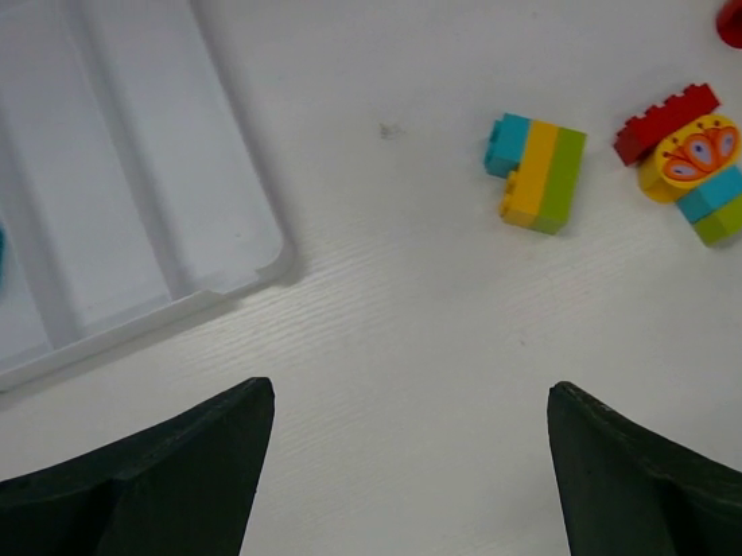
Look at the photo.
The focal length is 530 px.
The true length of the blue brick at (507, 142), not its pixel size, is 0.040 m.
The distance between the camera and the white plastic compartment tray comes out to 0.364 m.
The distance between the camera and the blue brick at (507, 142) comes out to 0.345 m.
